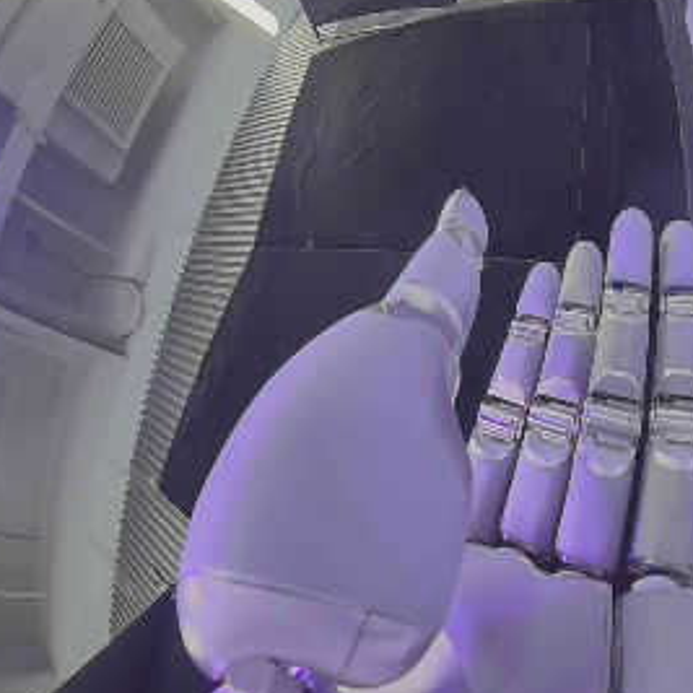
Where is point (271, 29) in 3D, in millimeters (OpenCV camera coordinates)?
(-457, -1304, 1561)

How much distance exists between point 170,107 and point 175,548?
75.71 inches

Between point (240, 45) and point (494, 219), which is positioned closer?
point (494, 219)

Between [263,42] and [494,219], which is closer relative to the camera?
[494,219]

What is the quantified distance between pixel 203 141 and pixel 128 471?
1.30 meters

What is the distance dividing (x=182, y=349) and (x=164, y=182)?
0.85 m

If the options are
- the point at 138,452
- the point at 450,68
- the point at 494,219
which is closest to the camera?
the point at 494,219

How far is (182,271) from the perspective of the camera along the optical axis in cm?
147.2

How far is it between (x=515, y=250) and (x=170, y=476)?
1.13m

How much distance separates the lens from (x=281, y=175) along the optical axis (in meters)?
1.20

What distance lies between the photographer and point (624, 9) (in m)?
0.60

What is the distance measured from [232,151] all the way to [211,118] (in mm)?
361

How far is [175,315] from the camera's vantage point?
4.678 ft

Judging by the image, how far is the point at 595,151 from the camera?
0.58 meters

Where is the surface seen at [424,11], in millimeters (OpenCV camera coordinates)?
(232, -978, 1030)

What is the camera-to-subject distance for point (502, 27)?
82.3cm

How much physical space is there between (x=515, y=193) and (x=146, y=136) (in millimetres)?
2151

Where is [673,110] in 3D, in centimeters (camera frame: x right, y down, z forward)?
(70.5, -44.0, 48.0)

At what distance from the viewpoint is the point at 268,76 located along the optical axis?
1566mm

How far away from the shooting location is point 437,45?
3.091 ft

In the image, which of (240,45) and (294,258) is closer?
(294,258)

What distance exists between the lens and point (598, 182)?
57.3cm

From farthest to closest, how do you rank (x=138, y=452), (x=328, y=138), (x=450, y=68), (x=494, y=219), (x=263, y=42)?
(x=263, y=42) → (x=138, y=452) → (x=328, y=138) → (x=450, y=68) → (x=494, y=219)
